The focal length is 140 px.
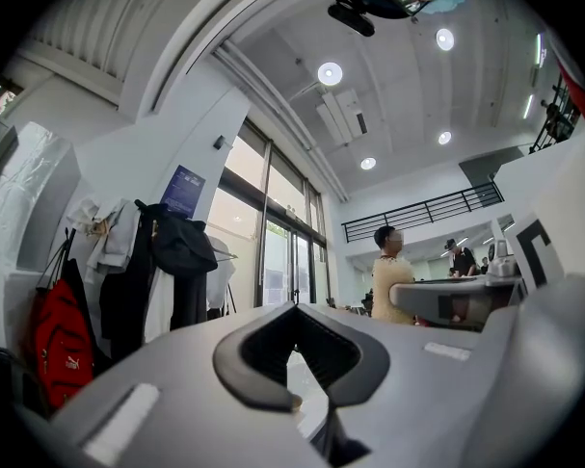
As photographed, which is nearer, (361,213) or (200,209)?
(200,209)

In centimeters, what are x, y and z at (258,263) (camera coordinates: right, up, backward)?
(-48.7, -42.6, -204.1)

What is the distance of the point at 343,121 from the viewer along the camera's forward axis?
10.782 feet

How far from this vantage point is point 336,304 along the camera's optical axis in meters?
3.71

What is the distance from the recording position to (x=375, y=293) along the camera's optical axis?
6.15 inches

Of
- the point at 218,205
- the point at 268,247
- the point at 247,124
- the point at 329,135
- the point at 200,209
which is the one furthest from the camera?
the point at 329,135

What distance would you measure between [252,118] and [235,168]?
1.60 meters

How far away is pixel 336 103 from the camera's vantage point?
281.0 centimetres

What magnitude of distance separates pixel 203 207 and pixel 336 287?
150.46 inches

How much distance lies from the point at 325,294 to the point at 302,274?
4.281 ft

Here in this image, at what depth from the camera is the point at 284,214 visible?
111.89 inches

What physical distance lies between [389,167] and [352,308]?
18.470 feet

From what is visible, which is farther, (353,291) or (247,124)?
(353,291)

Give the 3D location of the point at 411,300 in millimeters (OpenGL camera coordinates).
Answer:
(109, -62, -105)

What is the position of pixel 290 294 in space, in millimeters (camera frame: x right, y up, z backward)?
(-35, -1097, -2523)

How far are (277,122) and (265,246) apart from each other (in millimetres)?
2899

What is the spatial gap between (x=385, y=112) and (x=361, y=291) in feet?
21.64

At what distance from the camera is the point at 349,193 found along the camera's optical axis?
20.172 feet

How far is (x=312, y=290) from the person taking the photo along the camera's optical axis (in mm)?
3176

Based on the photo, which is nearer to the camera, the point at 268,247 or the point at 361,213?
the point at 268,247

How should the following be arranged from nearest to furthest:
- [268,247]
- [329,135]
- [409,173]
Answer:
[268,247] → [329,135] → [409,173]

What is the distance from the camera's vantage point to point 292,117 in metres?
2.91

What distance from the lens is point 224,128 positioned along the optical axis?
159.0 cm
